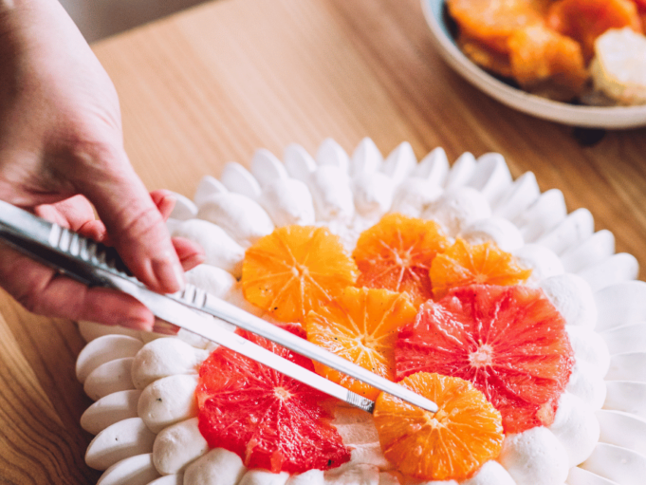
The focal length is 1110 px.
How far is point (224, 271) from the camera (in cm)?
60.7
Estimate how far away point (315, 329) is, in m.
0.571
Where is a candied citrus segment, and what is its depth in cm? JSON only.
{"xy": [494, 347], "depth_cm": 56.9}
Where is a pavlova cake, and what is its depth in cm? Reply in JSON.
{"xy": [417, 324], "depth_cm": 57.1}
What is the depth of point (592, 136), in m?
0.743
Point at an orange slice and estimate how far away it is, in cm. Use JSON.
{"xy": [438, 430], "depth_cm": 53.5}
